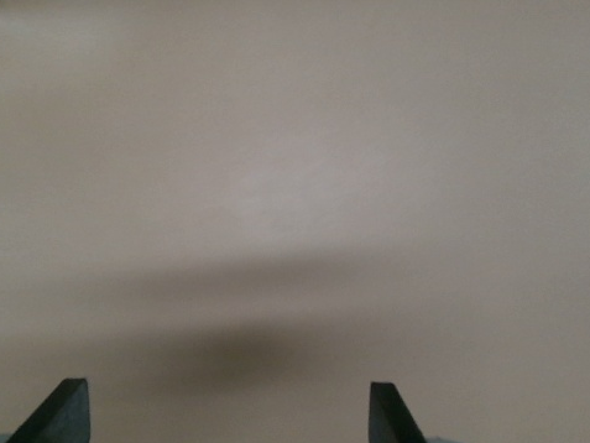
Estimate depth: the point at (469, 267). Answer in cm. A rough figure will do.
44 cm.
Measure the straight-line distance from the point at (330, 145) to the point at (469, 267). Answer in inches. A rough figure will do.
7 in.
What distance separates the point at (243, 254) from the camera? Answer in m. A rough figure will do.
0.43 m.
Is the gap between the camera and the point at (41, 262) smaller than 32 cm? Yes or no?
No.
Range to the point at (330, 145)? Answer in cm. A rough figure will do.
43 cm.
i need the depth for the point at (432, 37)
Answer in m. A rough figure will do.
0.44 m.
